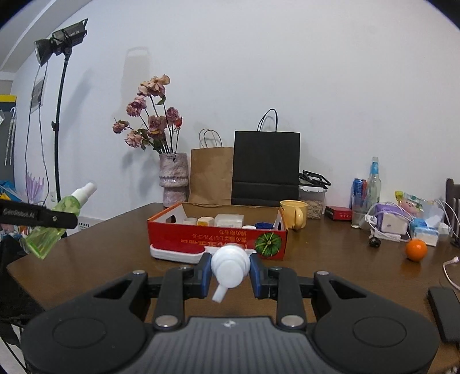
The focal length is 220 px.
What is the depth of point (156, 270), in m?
0.405
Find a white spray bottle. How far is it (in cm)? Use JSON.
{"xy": [230, 263], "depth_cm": 12.4}
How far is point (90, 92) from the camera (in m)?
1.055
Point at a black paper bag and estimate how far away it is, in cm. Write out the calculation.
Pixel: (266, 168)
Endpoints: (232, 166), (299, 169)
Apparent span = √((299 − 232)² + (169 − 166)²) = 67 px
Physical span ≈ 25.5 cm
Distance = focal length × physical span ÷ apparent span = 220 × 25.5 ÷ 67 = 83.7 cm
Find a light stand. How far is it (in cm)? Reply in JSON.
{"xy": [57, 125], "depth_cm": 75.5}
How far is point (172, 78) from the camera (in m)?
0.914
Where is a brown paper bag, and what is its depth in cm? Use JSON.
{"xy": [211, 175], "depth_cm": 90.1}
